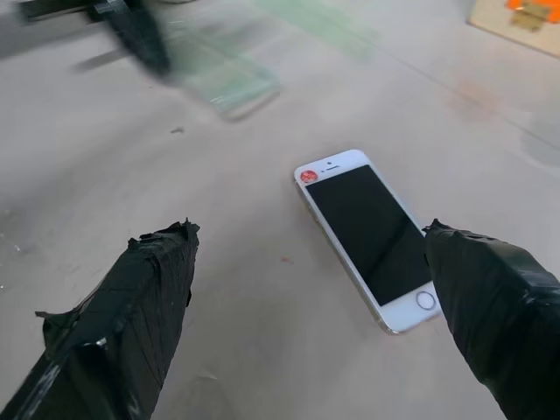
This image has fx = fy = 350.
Which sits closer to the camera, the point at x=157, y=131 or the white smartphone at x=372, y=235, in this frame? Answer: the white smartphone at x=372, y=235
Seen from the camera, which is farther off, the point at x=212, y=190 or the point at x=245, y=28? Answer: It would be the point at x=245, y=28.
How far away from the viewer does the point at x=304, y=117 sit? Use centimetres. Answer: Roughly 26.1 centimetres.
Tell me which of the point at x=507, y=16 and the point at x=143, y=136 is more distant from the lens. Answer: It would be the point at x=507, y=16.
how far between the point at x=304, y=117 and the point at x=143, y=136
Use centimetres. Answer: About 11.9 centimetres.
Depth to the point at x=260, y=394, please. Use centimetres. Answer: The camera is 15.6 centimetres from the point at x=260, y=394.
how far is the white smartphone at x=372, y=235 from the point at x=245, y=28 in real life
Use centimetres. Answer: Estimated: 24.0 centimetres.
